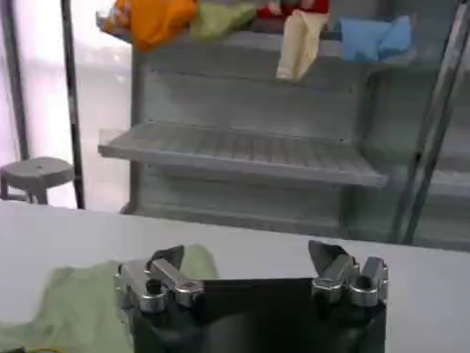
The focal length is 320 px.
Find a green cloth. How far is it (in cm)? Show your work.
Pixel: (220, 17)
Edges: (194, 21), (247, 22)
Apparent span = √((247 − 194)² + (22 − 21)²) = 53 px
Actual span ≈ 14.4 cm
Depth = focal length × actual span / apparent span = 320 × 14.4 / 53 = 86.9 cm
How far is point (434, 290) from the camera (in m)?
0.368
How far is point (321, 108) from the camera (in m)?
1.265
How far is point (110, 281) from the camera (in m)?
0.328
